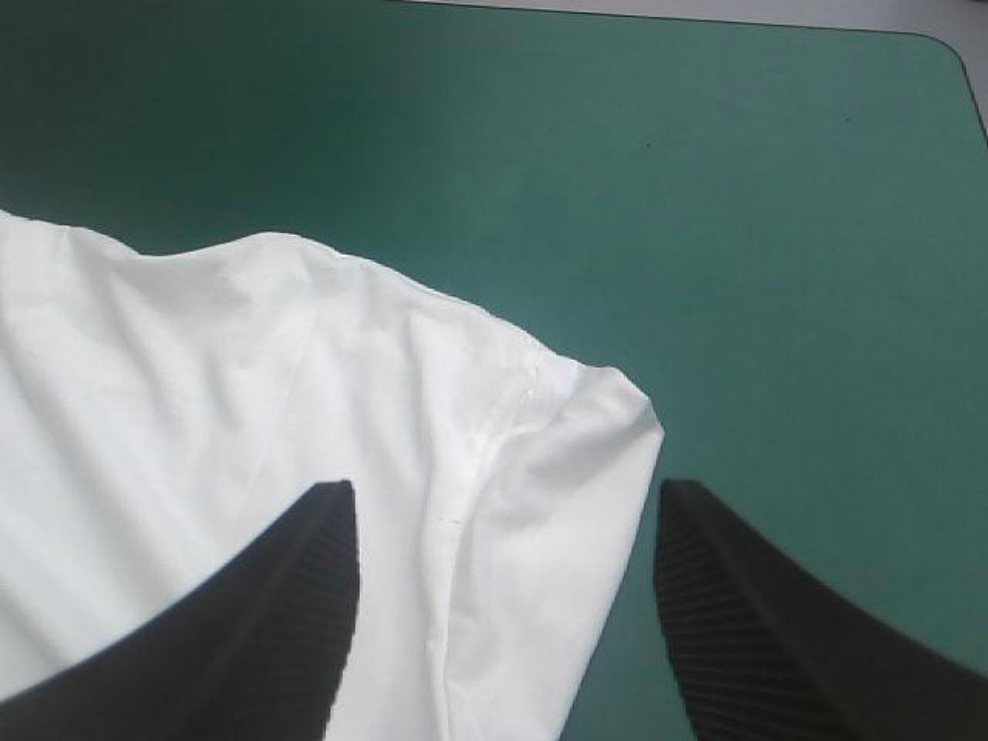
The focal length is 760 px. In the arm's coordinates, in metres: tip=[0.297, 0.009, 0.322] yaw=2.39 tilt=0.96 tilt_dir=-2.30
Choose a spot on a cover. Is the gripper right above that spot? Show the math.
Cover: at (355, 417)
Where the gripper would land: (501, 729)
Gap right in the image ≈ -0.078 m
Gap up in the image ≈ 0.146 m
Image right, in the arm's axes = (cos(yaw), sin(yaw)) = (cos(2.39), sin(2.39)) = (-0.731, 0.683)
Image up, in the arm's axes = (-sin(yaw), cos(yaw)) = (-0.683, -0.731)
Move = gap right × image right + gap up × image up = -0.078 × (-0.731, 0.683) + 0.146 × (-0.683, -0.731) = (-0.043, -0.160) m
New position = tip + move = (0.297, 0.009) + (-0.043, -0.160) = (0.254, -0.151) m
Distance to move = √((-0.043)² + (-0.160)²) = 0.166 m
Lined up (within 0.02 m)? 0.166 ≥ 0.02, so no
